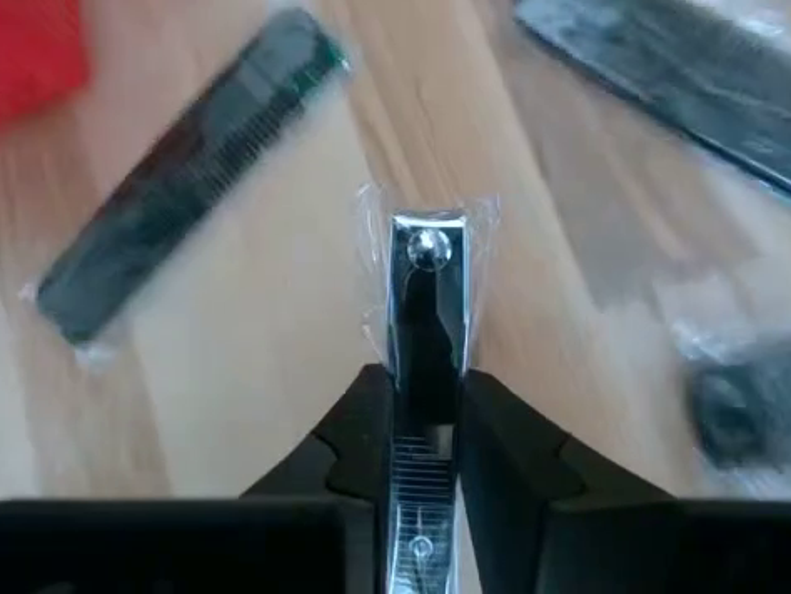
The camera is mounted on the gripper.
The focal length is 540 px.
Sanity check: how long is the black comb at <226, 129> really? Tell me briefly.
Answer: I'd put the black comb at <226, 129> at 12.8 cm.
